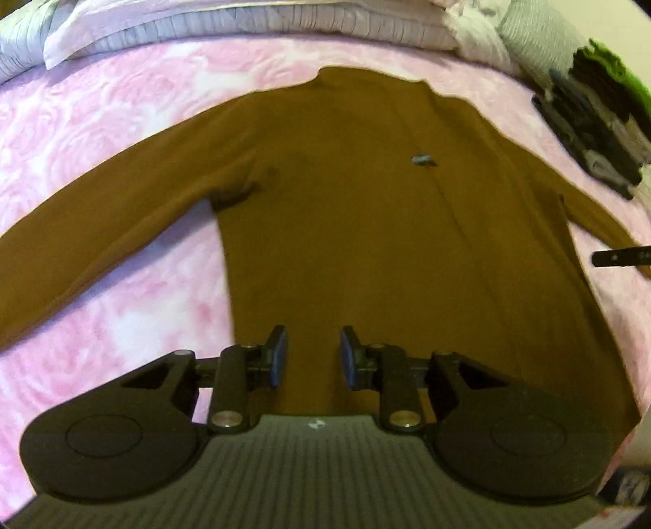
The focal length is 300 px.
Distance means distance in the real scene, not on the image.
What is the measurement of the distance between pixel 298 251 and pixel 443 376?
15.4cm

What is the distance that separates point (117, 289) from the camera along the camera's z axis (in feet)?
0.603

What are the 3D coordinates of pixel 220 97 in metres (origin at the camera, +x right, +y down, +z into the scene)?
(-0.110, -0.190, 0.307)

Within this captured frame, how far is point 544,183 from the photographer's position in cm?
34.3

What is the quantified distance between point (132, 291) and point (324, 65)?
394 millimetres

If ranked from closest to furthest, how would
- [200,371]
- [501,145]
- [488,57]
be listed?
1. [200,371]
2. [501,145]
3. [488,57]

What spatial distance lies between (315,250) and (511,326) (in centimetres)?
18.0

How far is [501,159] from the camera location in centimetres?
33.7

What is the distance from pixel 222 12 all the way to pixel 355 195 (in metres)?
0.386

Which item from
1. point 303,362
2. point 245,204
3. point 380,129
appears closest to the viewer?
point 303,362

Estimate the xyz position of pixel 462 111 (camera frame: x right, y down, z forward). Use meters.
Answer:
(0.214, -0.219, 0.372)

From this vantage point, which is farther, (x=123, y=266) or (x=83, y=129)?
(x=83, y=129)

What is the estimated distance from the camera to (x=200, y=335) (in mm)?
181

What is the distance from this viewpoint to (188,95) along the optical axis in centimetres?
30.1

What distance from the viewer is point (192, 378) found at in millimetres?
87

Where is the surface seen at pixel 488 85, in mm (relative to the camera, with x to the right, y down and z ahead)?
(380, -388, 512)

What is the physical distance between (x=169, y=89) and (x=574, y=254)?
54.6 cm

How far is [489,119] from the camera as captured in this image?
0.423 metres

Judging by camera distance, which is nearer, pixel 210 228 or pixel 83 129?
pixel 210 228

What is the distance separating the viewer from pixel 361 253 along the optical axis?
0.229 metres

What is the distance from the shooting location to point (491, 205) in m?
0.292

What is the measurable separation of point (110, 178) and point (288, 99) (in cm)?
20.7
